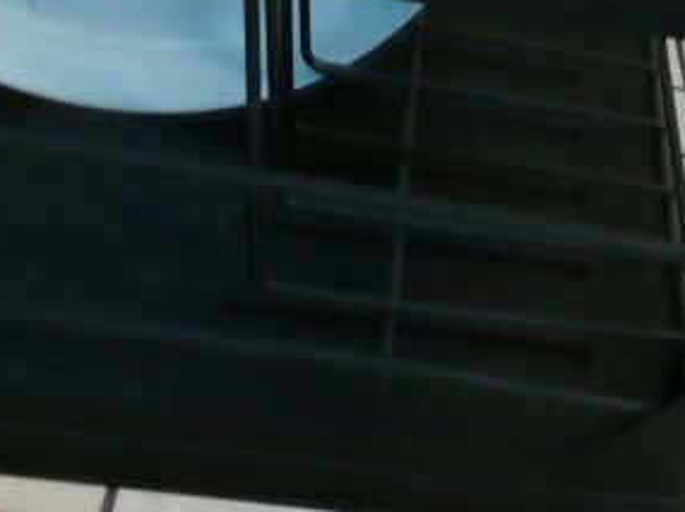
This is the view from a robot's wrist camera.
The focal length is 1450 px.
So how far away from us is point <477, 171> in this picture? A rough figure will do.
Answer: ~41 centimeters
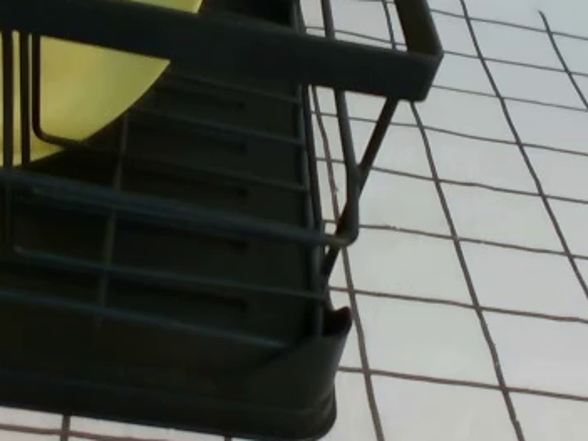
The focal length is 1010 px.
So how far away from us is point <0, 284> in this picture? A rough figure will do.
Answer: ~33 centimeters
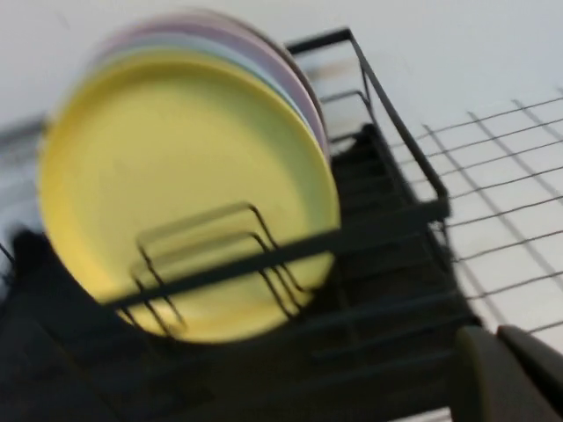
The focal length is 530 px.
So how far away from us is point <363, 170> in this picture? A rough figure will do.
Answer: ~51 centimeters
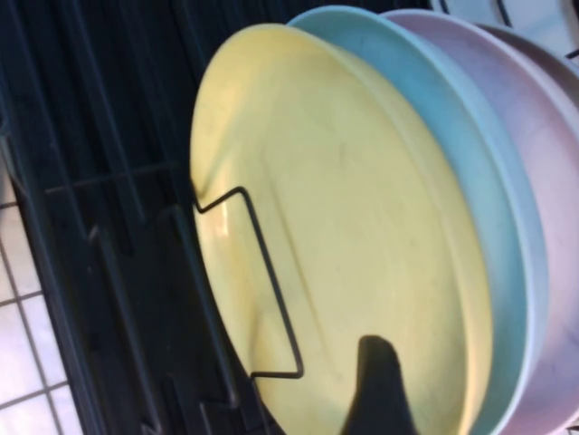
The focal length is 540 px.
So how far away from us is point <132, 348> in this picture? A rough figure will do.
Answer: ~32 centimeters
